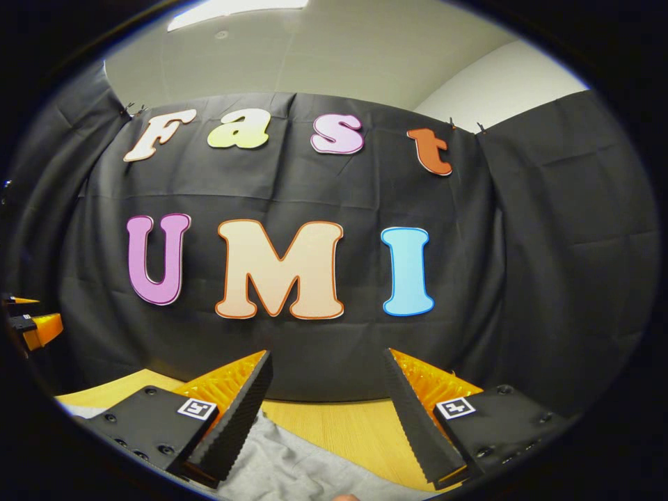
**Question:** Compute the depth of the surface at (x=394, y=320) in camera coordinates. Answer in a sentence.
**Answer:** Relative to the camera, the surface at (x=394, y=320) sits at a depth of 611 mm.

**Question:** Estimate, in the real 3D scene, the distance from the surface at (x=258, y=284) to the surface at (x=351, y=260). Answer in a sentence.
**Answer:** A straight line from the surface at (x=258, y=284) to the surface at (x=351, y=260) would be 279 mm long.

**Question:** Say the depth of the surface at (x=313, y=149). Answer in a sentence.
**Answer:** Looking through the camera, the surface at (x=313, y=149) is about 700 mm away.

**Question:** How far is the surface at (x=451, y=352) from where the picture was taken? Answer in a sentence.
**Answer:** The surface at (x=451, y=352) appears at a camera distance of 592 mm.

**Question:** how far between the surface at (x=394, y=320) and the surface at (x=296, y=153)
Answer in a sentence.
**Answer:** The distance from the surface at (x=394, y=320) to the surface at (x=296, y=153) is 686 mm.

